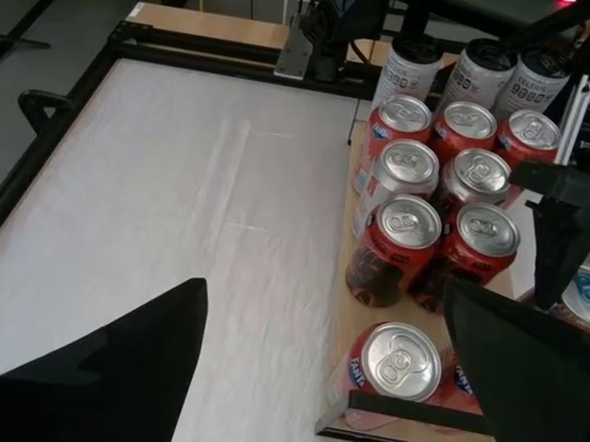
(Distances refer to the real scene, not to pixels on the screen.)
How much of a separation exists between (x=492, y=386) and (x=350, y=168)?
1.525 feet

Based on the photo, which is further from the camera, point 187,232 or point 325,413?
point 187,232

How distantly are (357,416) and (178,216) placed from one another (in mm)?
349

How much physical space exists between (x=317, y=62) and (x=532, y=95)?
0.339 meters

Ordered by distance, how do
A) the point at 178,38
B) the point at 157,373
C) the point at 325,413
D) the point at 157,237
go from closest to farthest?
the point at 157,373, the point at 325,413, the point at 157,237, the point at 178,38

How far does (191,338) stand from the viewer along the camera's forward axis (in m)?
0.092

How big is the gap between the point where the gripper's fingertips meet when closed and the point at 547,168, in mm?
230

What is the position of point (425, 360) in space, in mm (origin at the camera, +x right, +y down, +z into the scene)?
(91, 97, 277)

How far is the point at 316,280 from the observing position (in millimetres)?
488

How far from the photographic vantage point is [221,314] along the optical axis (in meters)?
0.454

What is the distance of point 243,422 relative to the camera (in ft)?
1.297

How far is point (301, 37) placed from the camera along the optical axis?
718 mm

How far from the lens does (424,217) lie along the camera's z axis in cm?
34.5

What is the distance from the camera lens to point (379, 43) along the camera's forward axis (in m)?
0.737

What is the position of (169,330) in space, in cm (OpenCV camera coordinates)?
(-2.5, 2.2, 7.9)

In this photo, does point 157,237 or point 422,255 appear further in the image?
point 157,237

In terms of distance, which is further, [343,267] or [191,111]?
[191,111]

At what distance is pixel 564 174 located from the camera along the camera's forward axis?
0.251m

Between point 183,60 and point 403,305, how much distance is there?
541mm

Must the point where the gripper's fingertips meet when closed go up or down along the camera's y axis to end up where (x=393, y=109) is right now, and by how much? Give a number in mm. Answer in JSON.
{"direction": "up", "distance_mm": 135}

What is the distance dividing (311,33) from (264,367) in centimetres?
52.6

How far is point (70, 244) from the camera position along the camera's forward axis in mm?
486

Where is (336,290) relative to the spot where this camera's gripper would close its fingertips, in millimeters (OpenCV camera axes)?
(42, 64, 373)

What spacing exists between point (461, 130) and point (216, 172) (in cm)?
32.3

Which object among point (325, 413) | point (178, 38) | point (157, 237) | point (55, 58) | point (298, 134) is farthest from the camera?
point (55, 58)

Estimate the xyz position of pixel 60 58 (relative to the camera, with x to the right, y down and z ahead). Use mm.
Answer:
(-1196, -831, 1994)

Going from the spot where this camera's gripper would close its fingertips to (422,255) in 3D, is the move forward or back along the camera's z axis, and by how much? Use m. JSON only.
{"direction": "forward", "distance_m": 0.221}
